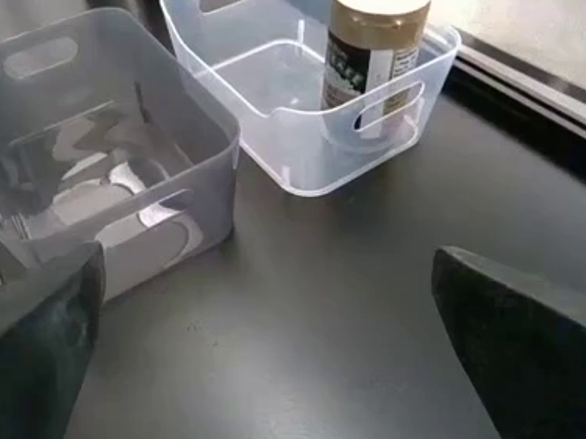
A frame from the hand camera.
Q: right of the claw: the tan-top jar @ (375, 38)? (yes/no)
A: yes
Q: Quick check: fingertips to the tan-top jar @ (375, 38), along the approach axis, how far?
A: roughly 21.5 cm
